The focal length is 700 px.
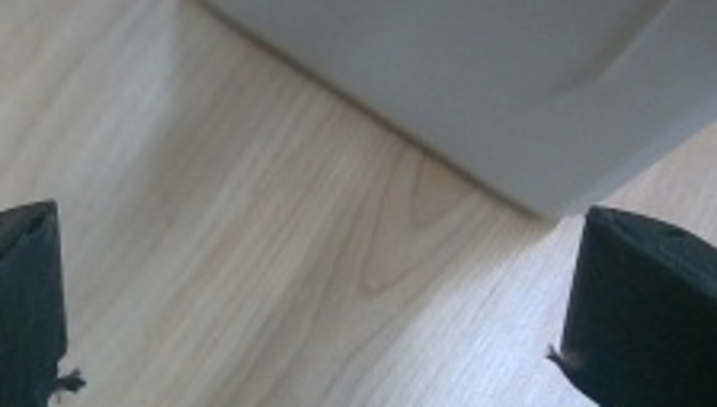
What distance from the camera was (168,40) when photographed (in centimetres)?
23.1

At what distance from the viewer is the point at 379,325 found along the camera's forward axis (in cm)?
20.5

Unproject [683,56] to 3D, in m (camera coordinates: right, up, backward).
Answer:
(0.067, 0.031, -0.159)

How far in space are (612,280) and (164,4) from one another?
191 mm

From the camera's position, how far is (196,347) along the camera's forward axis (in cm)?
18.8

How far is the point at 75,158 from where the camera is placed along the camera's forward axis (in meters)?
0.204

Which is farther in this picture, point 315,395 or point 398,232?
point 398,232

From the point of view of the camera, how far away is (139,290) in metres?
0.192

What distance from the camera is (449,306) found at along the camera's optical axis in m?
0.213

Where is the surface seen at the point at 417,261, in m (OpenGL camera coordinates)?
(0.017, -0.018, -0.217)

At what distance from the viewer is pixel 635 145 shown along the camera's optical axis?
0.185 meters

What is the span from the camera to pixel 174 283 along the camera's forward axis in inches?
7.68

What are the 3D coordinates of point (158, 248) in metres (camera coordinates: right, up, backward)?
(-0.059, -0.013, -0.198)

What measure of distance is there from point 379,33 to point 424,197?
0.055m

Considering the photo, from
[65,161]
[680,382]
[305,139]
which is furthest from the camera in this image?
[305,139]

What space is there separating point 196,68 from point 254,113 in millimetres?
25

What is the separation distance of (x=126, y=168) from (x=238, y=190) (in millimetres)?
35

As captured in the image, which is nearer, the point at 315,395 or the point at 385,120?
the point at 315,395

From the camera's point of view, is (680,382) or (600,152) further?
(600,152)

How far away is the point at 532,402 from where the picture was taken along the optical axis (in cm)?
20.6

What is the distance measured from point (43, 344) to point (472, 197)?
16.7 cm

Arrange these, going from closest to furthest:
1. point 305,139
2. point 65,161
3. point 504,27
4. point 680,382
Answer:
point 680,382 < point 504,27 < point 65,161 < point 305,139

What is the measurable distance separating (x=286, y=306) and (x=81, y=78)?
100 millimetres
